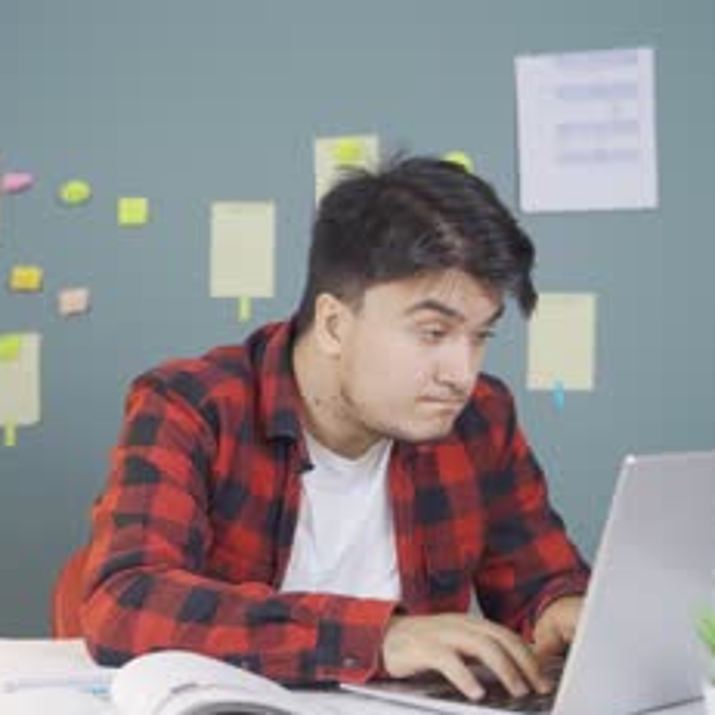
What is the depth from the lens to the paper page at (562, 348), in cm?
244.1
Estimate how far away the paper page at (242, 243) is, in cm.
252.0
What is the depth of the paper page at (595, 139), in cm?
244.1
